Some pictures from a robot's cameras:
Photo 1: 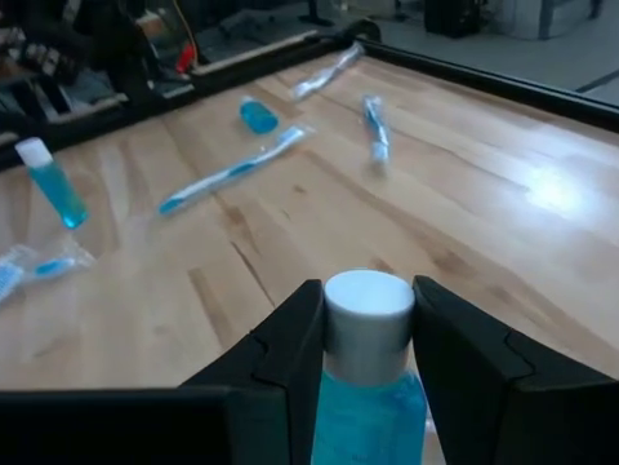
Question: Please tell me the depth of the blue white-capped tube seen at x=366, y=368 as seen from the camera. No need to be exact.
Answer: Roughly 101 millimeters from the viewpoint.

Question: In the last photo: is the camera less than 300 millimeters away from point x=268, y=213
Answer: No

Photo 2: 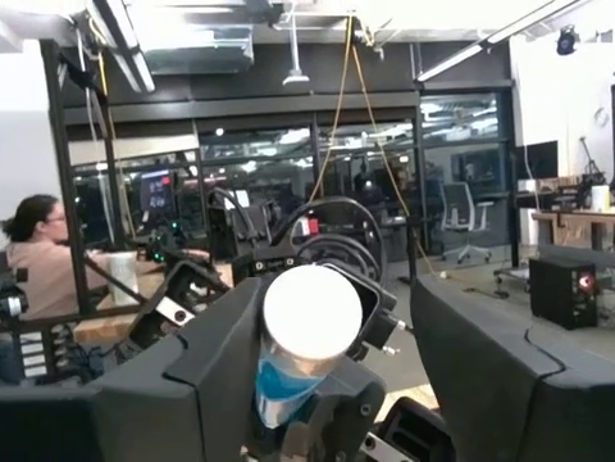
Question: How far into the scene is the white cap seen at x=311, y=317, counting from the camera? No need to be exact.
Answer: The white cap seen at x=311, y=317 sits about 92 millimeters away.

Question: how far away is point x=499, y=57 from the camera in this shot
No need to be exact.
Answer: It's roughly 5205 millimeters from the lens.

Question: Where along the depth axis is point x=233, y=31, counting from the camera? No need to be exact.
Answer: 3911 millimeters, roughly.

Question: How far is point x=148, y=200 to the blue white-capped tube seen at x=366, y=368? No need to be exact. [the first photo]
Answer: Best guess: 417 millimeters.

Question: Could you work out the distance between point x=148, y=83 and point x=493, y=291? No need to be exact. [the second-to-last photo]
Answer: Close to 608 millimeters.

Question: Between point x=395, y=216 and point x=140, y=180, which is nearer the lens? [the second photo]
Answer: Point x=140, y=180 is nearer the lens.

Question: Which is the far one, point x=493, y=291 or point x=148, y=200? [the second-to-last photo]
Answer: Farther: point x=148, y=200

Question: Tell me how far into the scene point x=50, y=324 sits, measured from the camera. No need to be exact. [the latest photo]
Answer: It's 1534 millimeters away.

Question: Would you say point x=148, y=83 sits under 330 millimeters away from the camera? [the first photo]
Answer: No

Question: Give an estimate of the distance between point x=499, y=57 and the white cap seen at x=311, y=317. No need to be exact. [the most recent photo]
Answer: Around 6061 millimeters, point to point.

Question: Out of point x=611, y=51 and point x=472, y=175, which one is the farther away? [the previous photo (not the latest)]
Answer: That's point x=611, y=51.

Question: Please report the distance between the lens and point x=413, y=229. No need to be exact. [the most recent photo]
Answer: It's roughly 5146 millimeters from the lens.

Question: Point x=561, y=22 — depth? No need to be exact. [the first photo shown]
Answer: Maybe 2937 millimeters.

